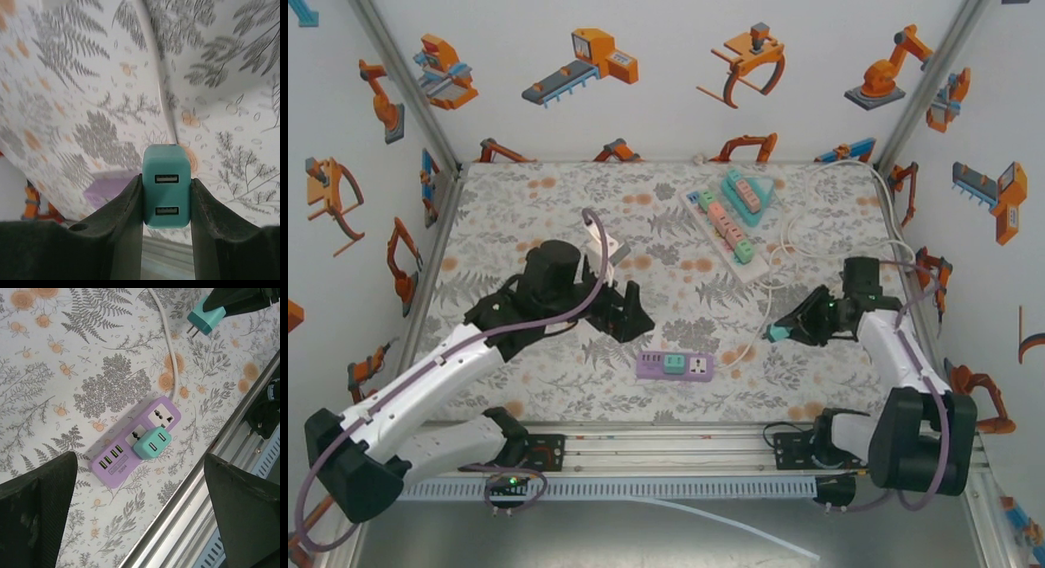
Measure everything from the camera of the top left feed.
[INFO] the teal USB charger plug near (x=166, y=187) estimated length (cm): 5
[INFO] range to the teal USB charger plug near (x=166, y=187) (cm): 13
